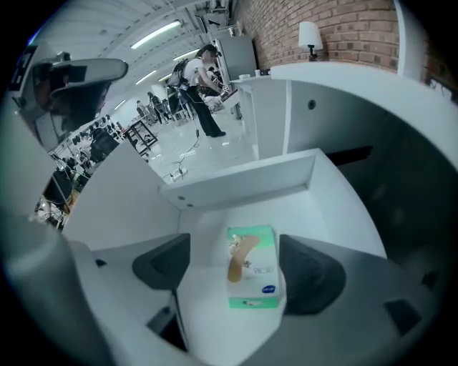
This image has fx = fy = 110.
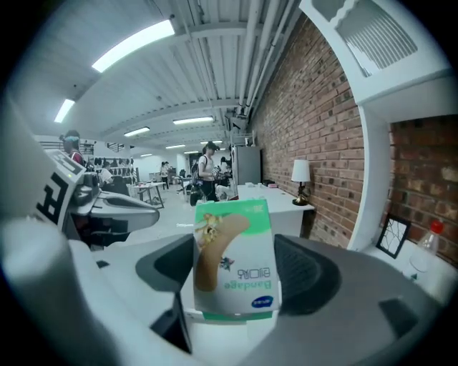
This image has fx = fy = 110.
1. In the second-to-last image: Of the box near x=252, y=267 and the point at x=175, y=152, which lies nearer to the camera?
The box near x=252, y=267.
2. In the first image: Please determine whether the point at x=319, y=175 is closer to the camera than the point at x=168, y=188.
Yes.
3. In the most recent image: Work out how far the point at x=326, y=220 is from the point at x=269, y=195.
26.4 inches.
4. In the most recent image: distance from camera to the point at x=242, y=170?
89.7 inches.
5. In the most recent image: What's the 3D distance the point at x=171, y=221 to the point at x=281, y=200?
89.8 inches.
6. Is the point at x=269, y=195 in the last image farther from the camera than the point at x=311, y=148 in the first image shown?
Yes.
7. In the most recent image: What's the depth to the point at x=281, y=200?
40.6 inches.
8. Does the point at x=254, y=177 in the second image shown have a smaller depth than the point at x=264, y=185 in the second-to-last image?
No.
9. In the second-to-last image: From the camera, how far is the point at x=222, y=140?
63.3 inches.
